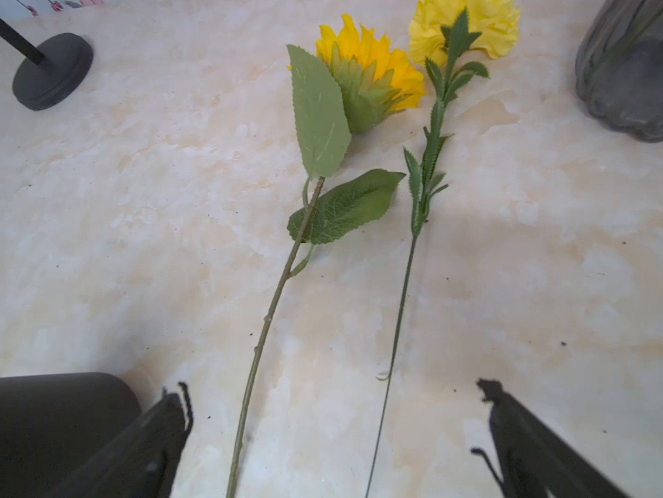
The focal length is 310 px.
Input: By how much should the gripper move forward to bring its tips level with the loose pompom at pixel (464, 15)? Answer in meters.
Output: roughly 0.201 meters
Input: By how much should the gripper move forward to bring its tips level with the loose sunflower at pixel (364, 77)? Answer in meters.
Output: roughly 0.169 meters
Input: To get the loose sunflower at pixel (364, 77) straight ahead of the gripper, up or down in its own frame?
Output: up
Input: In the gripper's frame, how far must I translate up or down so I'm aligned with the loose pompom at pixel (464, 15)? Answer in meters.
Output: up: 0.122 meters
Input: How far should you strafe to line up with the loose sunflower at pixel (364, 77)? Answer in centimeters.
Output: right: 1.7 centimeters
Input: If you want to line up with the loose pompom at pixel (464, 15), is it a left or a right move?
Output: right
